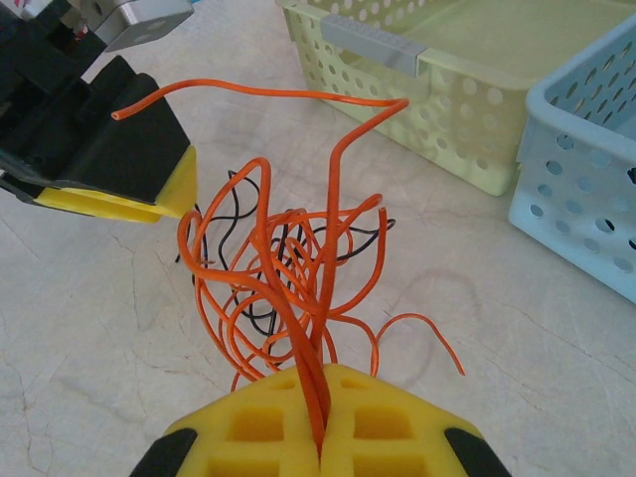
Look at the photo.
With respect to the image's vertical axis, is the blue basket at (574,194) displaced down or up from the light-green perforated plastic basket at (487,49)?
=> down
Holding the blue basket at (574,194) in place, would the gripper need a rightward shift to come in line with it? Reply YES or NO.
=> YES
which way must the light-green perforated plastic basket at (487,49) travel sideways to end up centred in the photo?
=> left
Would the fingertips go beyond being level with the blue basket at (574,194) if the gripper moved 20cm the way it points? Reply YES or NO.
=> YES
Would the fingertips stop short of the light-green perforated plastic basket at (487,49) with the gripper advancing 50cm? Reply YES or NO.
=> NO
